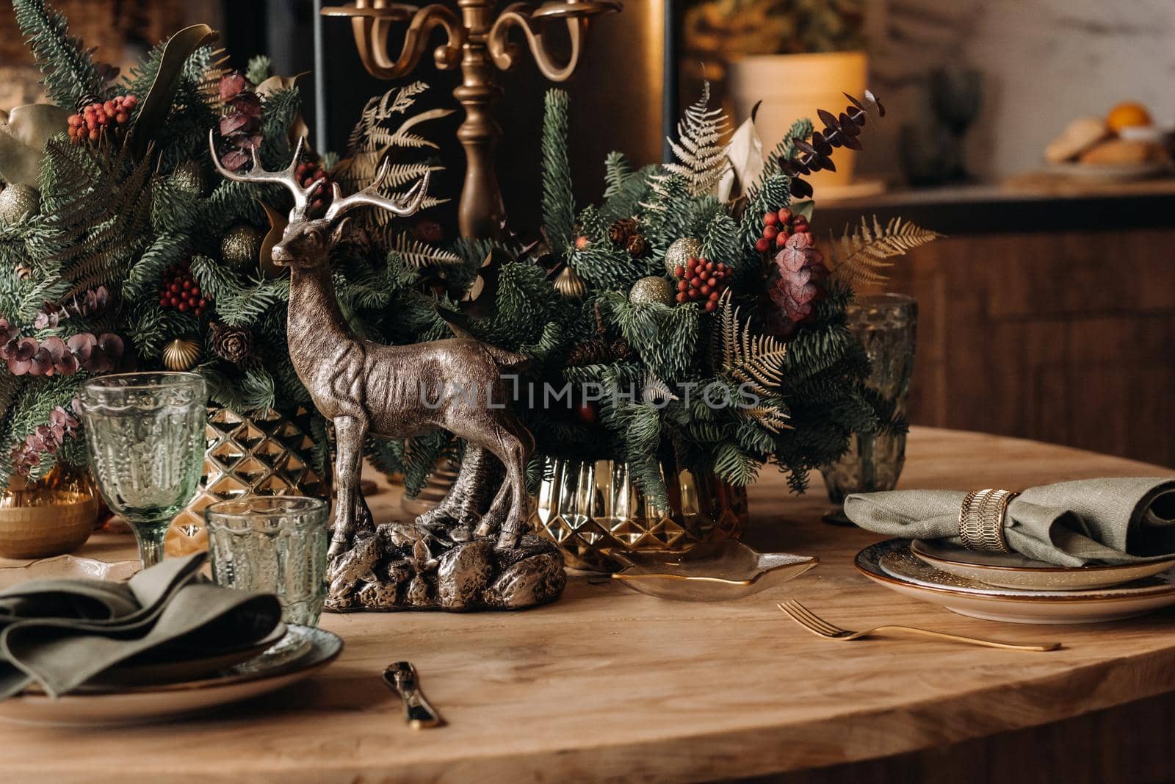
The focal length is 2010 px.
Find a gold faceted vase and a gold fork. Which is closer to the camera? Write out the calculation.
Gold faceted vase: pixel (630, 513), depth ≈ 158.9 cm
Gold fork: pixel (845, 634), depth ≈ 141.6 cm
Compare the depths: 141.6 < 158.9
Closer: gold fork
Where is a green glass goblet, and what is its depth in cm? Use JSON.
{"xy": [146, 448], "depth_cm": 144.3}
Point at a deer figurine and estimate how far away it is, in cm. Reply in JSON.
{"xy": [399, 408], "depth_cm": 150.1}
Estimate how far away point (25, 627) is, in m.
1.254
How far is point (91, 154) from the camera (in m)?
1.558
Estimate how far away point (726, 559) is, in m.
1.557
